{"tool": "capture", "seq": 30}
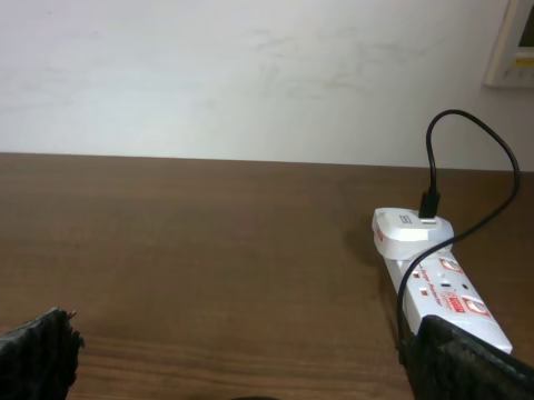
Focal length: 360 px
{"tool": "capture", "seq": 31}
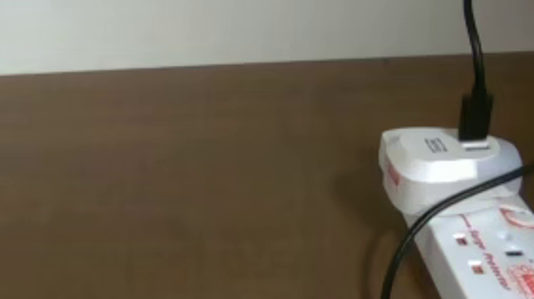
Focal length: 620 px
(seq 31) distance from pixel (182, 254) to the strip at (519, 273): 181 millimetres
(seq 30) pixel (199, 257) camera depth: 396 millimetres
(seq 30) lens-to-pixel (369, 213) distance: 498 millimetres
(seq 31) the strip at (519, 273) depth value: 336 millimetres
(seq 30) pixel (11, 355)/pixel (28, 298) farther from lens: pixel (28, 298)
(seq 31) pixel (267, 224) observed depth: 408 millimetres
